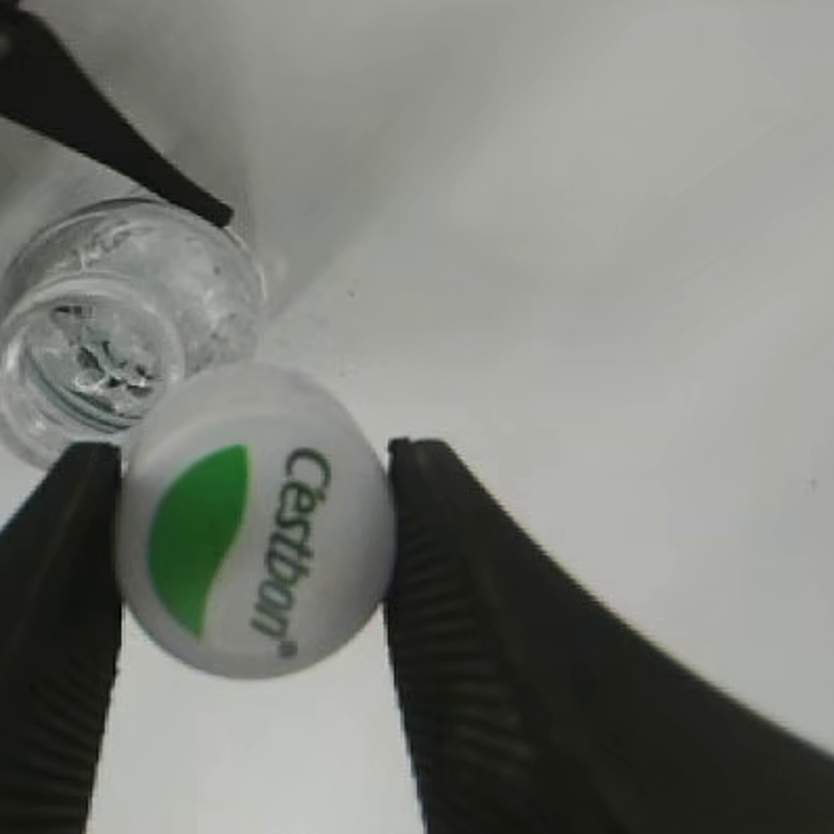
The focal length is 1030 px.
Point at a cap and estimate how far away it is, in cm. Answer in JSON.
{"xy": [254, 520], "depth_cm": 10.8}
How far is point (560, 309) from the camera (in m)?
0.309
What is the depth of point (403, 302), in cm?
31.0
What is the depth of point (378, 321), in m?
0.311
